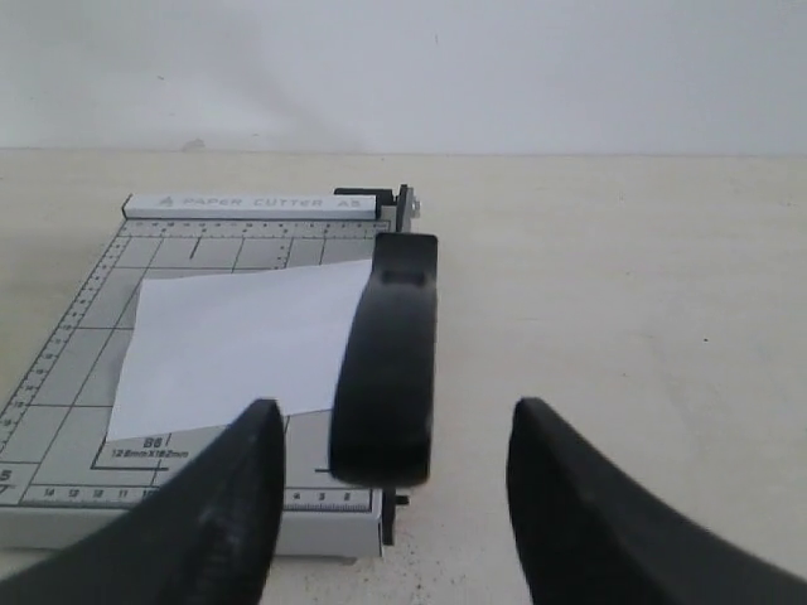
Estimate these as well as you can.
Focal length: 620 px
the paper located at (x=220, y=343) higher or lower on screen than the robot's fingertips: higher
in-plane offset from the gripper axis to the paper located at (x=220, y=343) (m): left: 0.090, down: 0.071
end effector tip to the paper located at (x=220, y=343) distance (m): 0.219
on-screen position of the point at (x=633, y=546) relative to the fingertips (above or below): below
